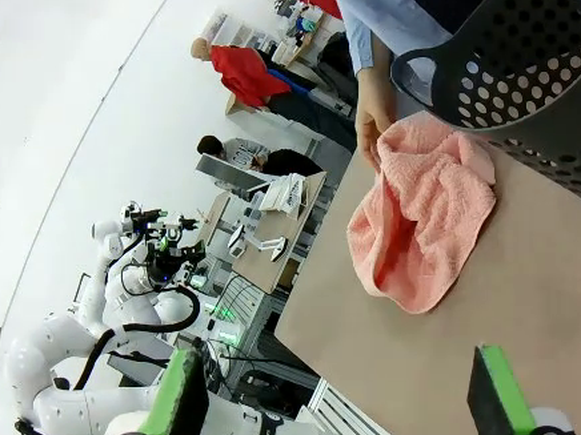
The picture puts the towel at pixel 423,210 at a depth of 71.8 centimetres.
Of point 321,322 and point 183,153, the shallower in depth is point 321,322.
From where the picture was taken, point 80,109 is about 338.1 centimetres away.
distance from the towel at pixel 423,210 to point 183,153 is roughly 312.8 centimetres
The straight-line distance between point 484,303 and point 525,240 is 9.4 centimetres.
